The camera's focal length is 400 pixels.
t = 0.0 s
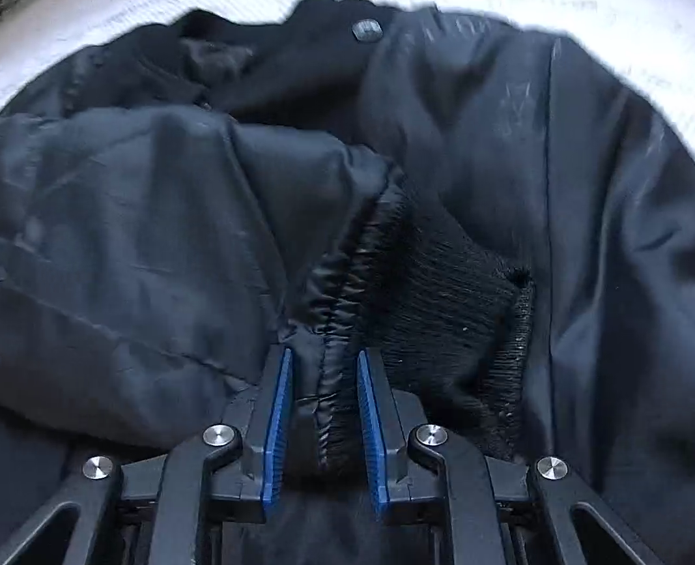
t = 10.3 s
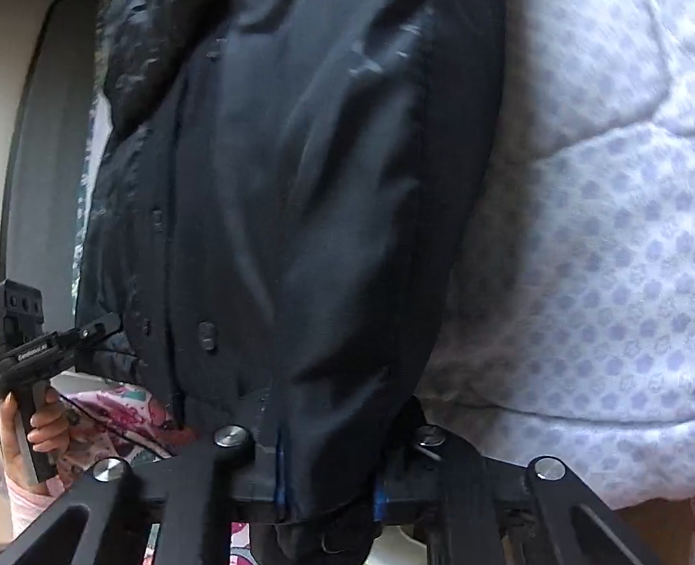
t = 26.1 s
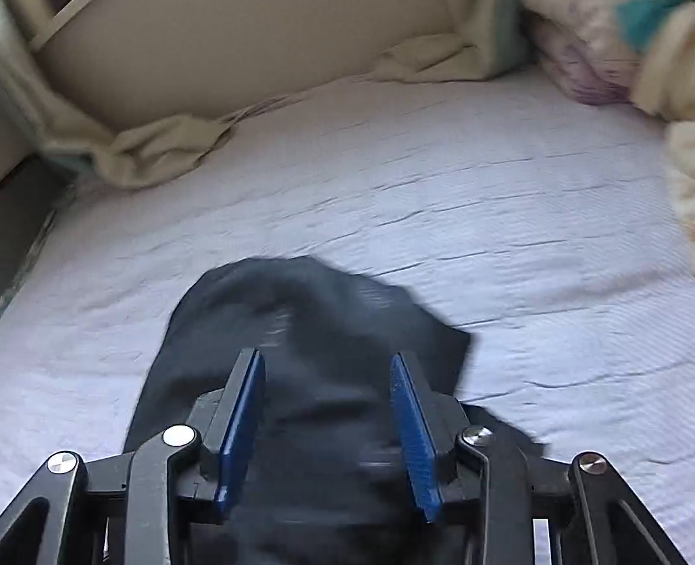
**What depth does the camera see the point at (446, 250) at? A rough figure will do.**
Estimated at 360 mm.

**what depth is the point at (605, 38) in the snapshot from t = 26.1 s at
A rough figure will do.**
Estimated at 364 mm.

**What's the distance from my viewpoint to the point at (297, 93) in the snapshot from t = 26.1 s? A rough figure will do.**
Somewhere near 850 mm.

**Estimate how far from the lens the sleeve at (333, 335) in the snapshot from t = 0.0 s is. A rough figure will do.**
Maybe 110 mm.

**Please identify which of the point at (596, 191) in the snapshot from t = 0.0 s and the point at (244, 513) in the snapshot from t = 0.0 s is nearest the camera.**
It's the point at (244, 513) in the snapshot from t = 0.0 s.

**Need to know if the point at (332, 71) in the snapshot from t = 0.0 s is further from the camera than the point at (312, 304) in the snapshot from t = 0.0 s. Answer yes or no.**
yes

